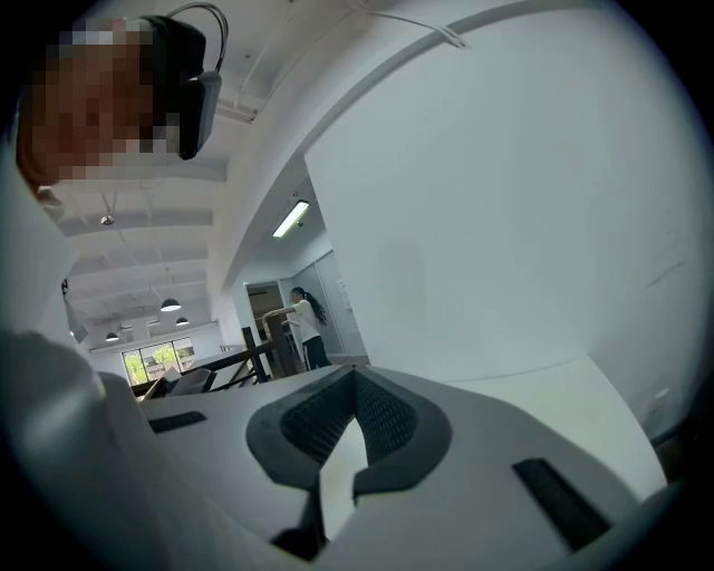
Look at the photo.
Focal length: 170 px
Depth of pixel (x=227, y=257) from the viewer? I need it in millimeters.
2251 mm.

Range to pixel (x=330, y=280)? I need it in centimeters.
394.1 cm.

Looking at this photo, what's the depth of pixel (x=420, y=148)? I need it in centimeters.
50.8 cm.

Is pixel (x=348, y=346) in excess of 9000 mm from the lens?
No.

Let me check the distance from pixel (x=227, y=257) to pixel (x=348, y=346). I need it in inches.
125.8 in.

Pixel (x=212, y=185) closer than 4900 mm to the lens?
Yes.

